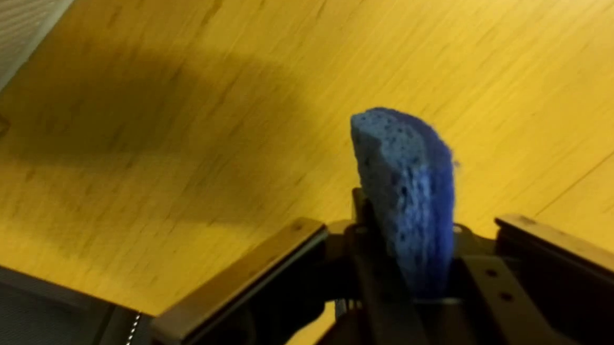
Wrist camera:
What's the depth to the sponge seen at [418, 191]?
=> 10.0 cm.
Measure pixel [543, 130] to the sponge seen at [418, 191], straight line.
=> 18.4 cm.
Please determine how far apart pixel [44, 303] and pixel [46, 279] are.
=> 3.7 cm.
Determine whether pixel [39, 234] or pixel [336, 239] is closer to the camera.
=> Pixel [336, 239].
